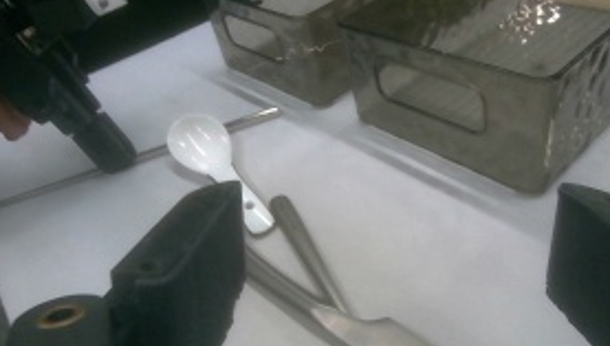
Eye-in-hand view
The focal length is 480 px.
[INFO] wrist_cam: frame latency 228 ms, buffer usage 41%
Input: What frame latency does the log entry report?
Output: 228 ms
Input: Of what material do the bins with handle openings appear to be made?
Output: They appear to be made of tinted, translucent plastic.
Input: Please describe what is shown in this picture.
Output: A white spoon and several metallic utensils or rods lie on a pale surface near two smoky, see-through bins, with dark gripper parts visible in the foreground and at the upper left.
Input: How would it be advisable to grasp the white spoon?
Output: Gently, by its handle
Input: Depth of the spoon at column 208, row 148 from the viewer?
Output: 14.0in
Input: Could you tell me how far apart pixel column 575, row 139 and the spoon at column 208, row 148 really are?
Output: 9.6in
